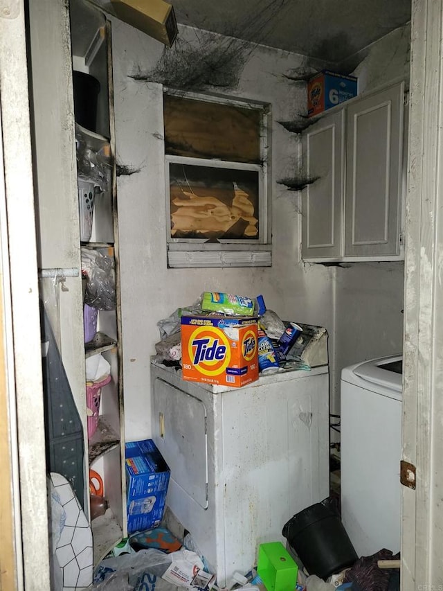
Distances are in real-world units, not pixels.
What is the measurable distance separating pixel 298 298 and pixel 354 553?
1.48 meters

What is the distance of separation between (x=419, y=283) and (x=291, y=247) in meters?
1.95

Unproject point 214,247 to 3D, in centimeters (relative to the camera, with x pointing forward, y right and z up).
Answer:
(245, -4, 29)

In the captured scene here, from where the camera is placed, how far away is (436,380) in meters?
0.77

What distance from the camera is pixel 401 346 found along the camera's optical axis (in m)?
2.38

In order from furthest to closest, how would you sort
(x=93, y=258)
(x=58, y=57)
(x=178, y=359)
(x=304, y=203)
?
1. (x=304, y=203)
2. (x=178, y=359)
3. (x=93, y=258)
4. (x=58, y=57)

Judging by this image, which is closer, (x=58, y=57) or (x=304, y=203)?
(x=58, y=57)

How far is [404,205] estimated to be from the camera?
78.0 inches

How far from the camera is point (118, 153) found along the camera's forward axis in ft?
7.06

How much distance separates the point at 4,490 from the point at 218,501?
1288 mm

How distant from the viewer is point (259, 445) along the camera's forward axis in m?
1.82

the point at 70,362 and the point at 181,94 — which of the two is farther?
the point at 181,94

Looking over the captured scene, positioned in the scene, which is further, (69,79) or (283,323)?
(283,323)

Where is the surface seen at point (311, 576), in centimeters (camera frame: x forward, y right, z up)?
(166, 36, -114)

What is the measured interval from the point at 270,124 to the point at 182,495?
220cm

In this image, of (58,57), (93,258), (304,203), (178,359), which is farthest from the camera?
(304,203)

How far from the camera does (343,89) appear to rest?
2.57 meters

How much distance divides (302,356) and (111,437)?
0.98 m

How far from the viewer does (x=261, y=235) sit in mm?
2643

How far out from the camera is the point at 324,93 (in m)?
2.51

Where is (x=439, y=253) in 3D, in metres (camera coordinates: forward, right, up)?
(0.74, 0.40, 0.08)

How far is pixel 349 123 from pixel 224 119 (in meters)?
0.73

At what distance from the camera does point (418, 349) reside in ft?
2.60
